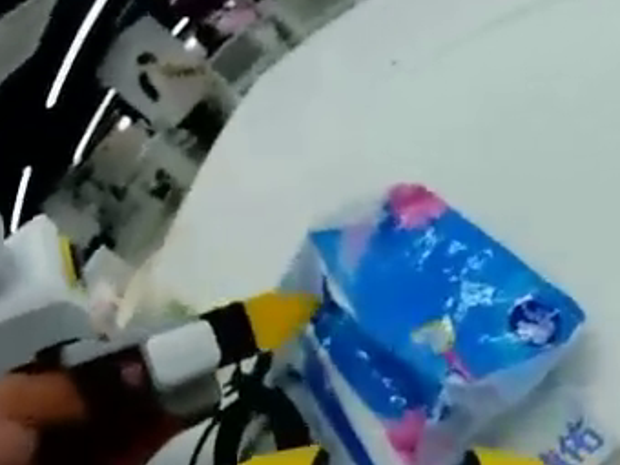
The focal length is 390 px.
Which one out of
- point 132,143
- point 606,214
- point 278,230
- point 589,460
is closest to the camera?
point 589,460

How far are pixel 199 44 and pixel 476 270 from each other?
3307 millimetres

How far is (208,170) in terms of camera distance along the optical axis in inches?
30.68

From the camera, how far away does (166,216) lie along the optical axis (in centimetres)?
416.7

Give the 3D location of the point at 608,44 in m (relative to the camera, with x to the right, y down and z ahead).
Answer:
(0.209, -0.149, 0.196)

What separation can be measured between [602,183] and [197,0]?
3.503m

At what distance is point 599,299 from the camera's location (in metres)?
0.123

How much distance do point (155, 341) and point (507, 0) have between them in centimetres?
46.9

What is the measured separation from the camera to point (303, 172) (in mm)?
404

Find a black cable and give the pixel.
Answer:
(232, 423)

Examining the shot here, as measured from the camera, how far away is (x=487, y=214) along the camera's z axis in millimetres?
195

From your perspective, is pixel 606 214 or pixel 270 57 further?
pixel 270 57

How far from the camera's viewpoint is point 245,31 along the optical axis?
261.9 centimetres

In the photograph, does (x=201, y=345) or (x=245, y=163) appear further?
(x=245, y=163)

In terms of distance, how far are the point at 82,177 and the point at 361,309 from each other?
16.017 ft

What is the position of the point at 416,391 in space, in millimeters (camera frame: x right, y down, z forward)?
(41, 63, 139)

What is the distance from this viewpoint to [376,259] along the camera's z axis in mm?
186

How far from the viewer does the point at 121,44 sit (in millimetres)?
3605
